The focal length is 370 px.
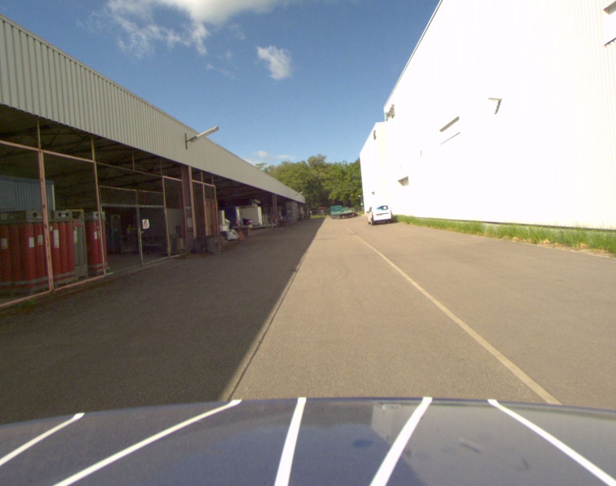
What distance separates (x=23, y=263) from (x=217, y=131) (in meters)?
9.46

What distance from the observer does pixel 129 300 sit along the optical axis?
8089mm

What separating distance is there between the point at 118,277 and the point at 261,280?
4.69m

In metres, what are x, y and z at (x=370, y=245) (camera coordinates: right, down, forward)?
(2.85, 0.07, 17.28)

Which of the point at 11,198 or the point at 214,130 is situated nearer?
the point at 11,198

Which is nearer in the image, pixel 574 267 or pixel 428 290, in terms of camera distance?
pixel 428 290

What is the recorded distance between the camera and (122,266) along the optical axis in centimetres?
1358

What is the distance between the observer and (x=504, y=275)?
26.7 ft

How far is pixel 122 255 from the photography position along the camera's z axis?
17.9 meters

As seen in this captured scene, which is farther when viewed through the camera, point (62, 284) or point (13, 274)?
point (62, 284)

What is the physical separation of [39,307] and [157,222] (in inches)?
406

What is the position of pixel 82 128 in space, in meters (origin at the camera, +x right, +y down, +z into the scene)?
(-5.61, -2.85, 8.91)

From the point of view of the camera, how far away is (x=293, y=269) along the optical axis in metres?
10.7

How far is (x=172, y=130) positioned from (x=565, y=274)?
13490mm

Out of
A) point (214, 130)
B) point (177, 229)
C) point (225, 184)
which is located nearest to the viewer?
point (214, 130)

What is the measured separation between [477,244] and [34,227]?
13.3m

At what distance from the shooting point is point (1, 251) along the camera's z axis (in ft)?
25.8

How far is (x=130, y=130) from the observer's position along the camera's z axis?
1108 centimetres

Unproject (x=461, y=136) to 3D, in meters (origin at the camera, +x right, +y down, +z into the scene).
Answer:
(9.31, -6.55, 22.32)

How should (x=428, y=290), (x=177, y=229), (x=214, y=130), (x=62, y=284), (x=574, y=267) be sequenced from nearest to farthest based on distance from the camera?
(x=428, y=290) → (x=574, y=267) → (x=62, y=284) → (x=214, y=130) → (x=177, y=229)

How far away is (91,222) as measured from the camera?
33.7 feet

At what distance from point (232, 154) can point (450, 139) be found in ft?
48.1

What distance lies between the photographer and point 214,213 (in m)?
19.5
